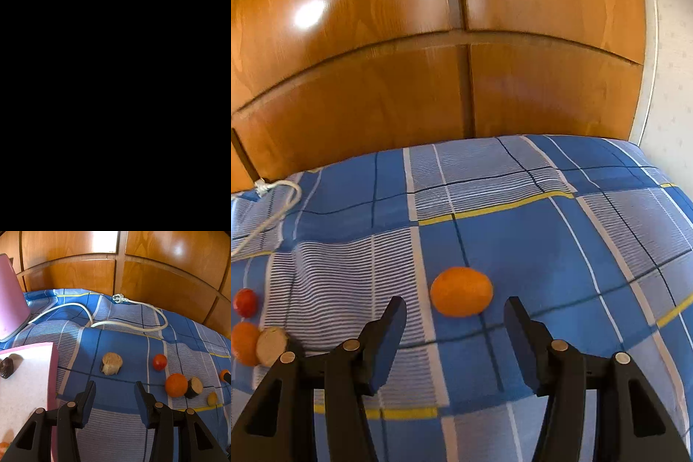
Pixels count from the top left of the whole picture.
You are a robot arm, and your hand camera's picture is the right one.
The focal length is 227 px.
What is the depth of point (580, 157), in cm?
26.3
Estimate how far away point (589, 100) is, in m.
0.295
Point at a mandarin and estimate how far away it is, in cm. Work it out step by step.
Position in the image: (462, 291)
Opposite edges: (429, 292), (494, 292)
Span in the image = 494 - 429 = 65 px
Real span ≈ 4.1 cm
Depth = focal length · real span / span in the image = 227 · 4.1 / 65 = 14.3 cm
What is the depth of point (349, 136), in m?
0.285
